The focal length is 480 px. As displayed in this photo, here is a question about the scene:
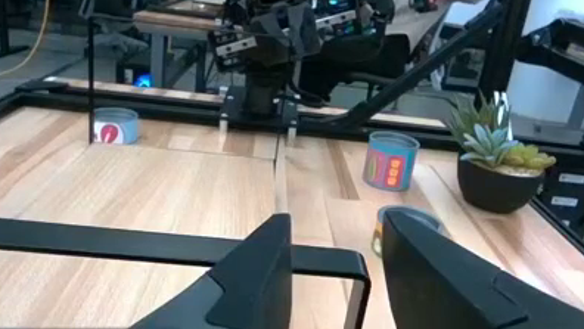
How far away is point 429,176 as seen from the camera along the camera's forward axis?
67.8cm

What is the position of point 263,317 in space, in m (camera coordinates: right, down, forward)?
(-0.004, 0.022, 0.070)

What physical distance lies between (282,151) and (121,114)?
0.232 meters

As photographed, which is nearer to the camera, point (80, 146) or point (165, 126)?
point (80, 146)

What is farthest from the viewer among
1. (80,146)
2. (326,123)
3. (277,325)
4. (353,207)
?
(326,123)

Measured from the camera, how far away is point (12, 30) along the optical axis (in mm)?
3815

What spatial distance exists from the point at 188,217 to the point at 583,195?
0.713 metres

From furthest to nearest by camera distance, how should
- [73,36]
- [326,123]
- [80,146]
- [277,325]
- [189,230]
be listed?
[73,36] → [326,123] → [80,146] → [189,230] → [277,325]

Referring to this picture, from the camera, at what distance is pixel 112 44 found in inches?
134.30

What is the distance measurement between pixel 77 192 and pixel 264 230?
40.9 cm

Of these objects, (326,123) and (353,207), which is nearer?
(353,207)

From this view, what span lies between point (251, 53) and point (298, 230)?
22.9cm

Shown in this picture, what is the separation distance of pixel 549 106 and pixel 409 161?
365 mm

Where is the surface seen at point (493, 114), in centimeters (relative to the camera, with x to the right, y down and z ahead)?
(25.4, -6.3, 60.1)

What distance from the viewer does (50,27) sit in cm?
371.7

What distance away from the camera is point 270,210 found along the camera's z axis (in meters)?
0.434

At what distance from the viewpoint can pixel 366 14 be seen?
58.0cm

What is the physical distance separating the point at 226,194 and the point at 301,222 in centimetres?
9.7

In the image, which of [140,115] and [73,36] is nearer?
[140,115]

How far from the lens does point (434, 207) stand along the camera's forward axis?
0.585m

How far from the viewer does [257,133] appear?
0.752 metres

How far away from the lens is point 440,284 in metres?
0.074

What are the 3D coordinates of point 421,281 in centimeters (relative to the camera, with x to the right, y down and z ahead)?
(2.2, 2.0, 8.2)
